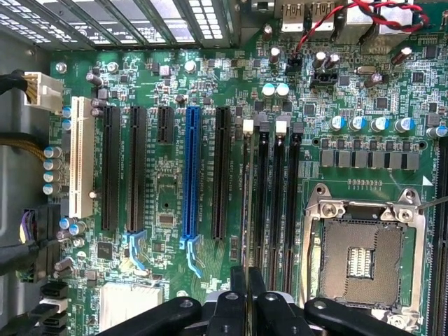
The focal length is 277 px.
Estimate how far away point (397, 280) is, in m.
0.180
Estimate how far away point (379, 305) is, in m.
0.181
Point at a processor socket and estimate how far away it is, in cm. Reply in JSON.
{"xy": [361, 255], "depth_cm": 18.3}
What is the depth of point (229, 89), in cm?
19.3
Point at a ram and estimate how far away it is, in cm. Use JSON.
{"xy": [246, 209], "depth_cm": 19.0}
